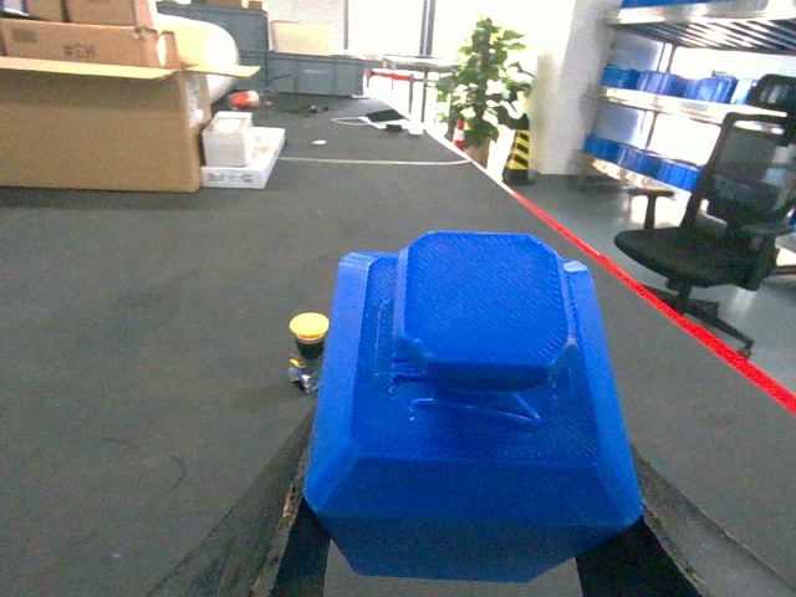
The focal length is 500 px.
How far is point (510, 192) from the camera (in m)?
1.311
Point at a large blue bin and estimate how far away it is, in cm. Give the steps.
Pixel: (470, 459)
Opposite edges: (317, 406), (618, 406)
Span in pixels = 618 - 317 = 301 px
Actual span ≈ 4.2 cm
Depth = focal length × actual span / span in pixels = 500 × 4.2 / 301 = 7.0 cm
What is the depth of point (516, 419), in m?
0.066
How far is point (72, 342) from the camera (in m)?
0.585
